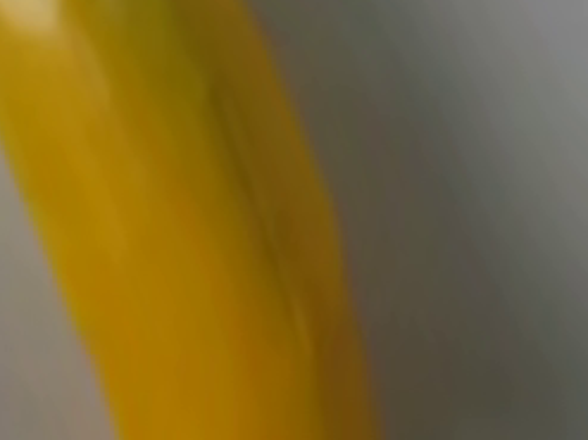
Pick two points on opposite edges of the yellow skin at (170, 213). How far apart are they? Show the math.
Actual size ≈ 3.5 cm
Opposite edges: (47, 247), (318, 174)
Size in the image = √((318 - 47)² + (247 - 174)²) = 281 px
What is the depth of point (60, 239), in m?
0.17
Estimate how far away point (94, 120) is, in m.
0.16
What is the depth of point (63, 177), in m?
0.17
